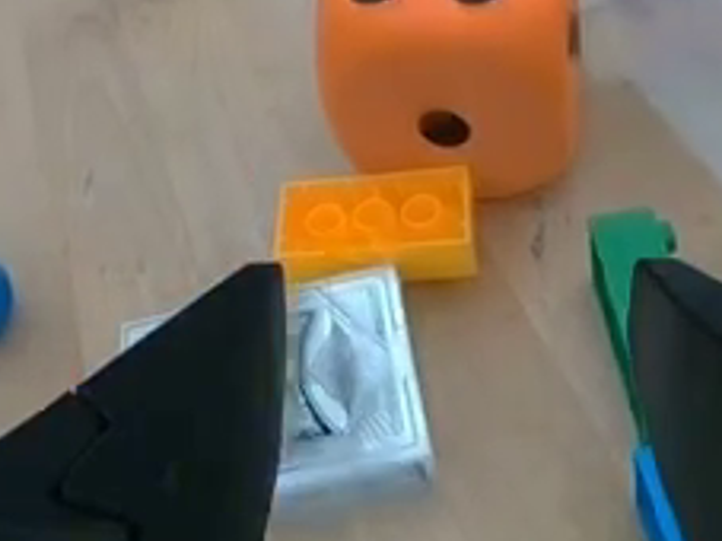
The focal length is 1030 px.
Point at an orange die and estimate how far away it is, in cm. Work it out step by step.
Position in the image: (443, 36)
Opposite edges: (316, 44), (577, 44)
Apparent span = 577 - 316 = 261 px
Actual span: about 8.1 cm
Distance = focal length * actual span / apparent span = 1030 * 8.1 / 261 = 32.0 cm
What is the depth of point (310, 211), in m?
0.34
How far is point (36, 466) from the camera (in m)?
0.06
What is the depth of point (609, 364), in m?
0.31
